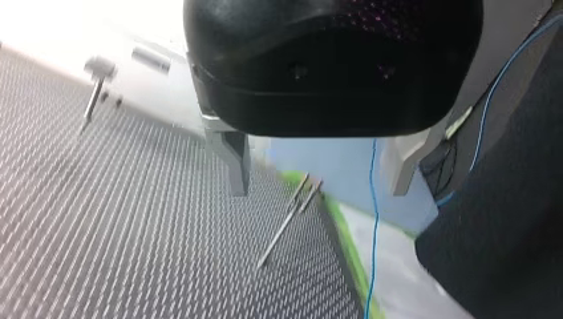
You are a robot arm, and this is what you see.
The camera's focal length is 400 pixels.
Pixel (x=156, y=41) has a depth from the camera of 128.4 centimeters.
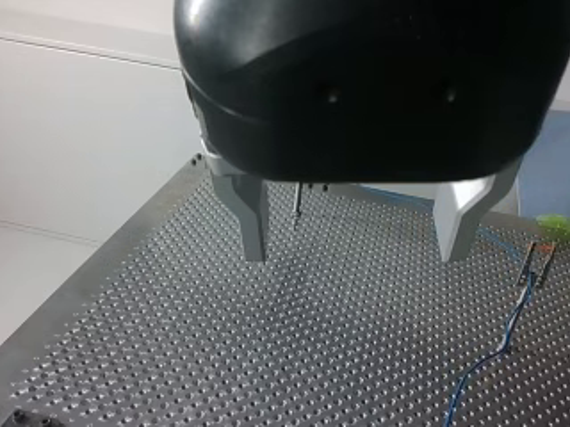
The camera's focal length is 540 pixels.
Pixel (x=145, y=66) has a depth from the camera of 157.1 centimeters.
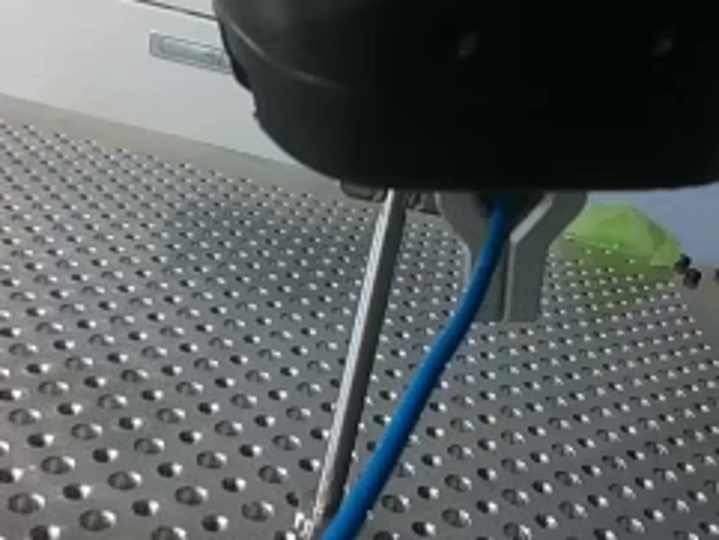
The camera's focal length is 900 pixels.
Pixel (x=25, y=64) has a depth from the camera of 112.2 centimeters.
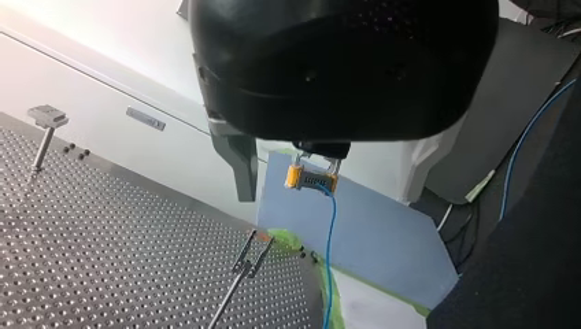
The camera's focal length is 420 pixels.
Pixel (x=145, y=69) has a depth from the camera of 147.4 centimeters.
